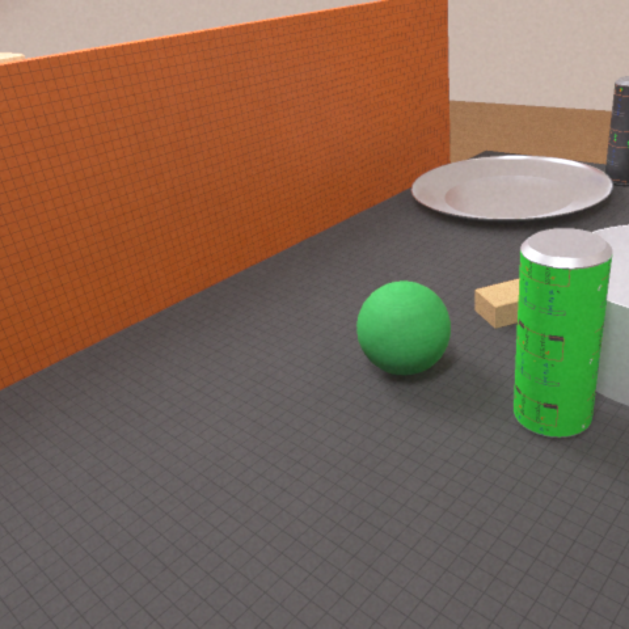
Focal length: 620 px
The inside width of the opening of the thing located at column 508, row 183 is 26 cm.
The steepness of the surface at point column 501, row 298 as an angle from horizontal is 2 deg.
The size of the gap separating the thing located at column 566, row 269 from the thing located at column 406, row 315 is 6 cm.
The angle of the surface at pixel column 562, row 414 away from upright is 0 deg.
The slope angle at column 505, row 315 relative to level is 90 deg.
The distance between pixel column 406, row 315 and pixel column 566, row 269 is 13 cm.
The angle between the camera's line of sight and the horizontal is 29 deg.
